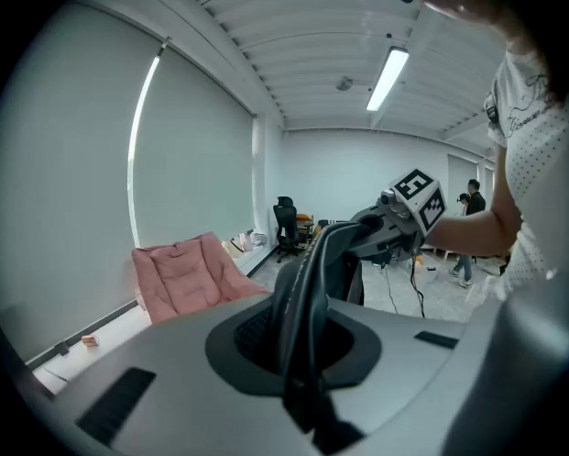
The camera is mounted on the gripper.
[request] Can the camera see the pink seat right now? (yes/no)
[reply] Yes.
